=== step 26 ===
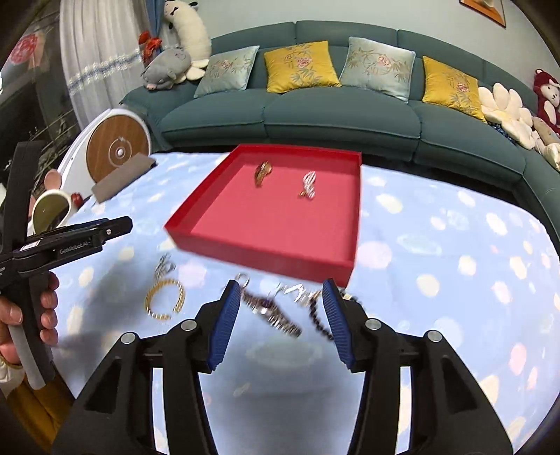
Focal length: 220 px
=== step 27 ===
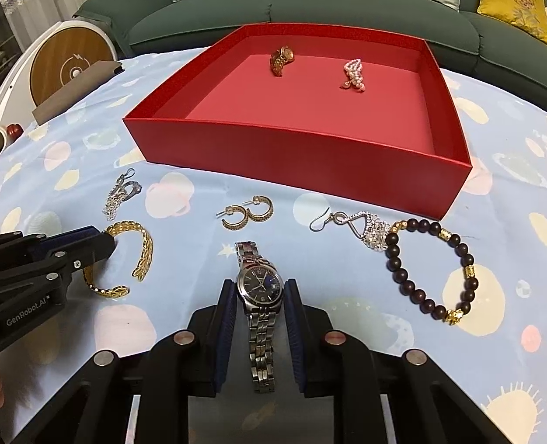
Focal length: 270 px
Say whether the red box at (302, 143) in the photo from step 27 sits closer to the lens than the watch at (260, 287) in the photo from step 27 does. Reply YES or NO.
NO.

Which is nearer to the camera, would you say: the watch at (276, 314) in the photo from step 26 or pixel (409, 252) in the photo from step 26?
The watch at (276, 314) in the photo from step 26.

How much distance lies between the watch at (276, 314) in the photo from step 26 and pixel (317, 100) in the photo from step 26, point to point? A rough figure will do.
94 centimeters.

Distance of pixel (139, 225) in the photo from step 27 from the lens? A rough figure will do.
18 centimeters.

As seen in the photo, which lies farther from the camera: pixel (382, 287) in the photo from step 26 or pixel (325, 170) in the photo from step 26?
Pixel (325, 170) in the photo from step 26.

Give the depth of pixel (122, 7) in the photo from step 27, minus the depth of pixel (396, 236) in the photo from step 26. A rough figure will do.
53 centimeters.

